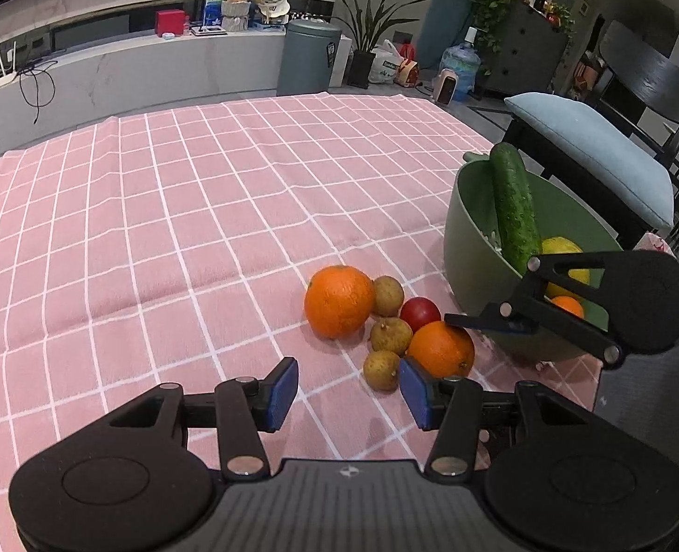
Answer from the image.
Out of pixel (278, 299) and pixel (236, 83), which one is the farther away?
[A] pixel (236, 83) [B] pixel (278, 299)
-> A
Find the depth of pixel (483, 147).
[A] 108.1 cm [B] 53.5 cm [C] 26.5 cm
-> B
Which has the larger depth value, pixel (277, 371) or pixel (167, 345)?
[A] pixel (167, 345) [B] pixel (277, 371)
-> A
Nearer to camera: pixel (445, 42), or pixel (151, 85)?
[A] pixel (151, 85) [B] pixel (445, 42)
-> A
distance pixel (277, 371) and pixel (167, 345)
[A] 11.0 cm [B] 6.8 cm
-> A
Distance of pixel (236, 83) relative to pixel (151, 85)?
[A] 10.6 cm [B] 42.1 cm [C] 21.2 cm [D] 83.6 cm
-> B
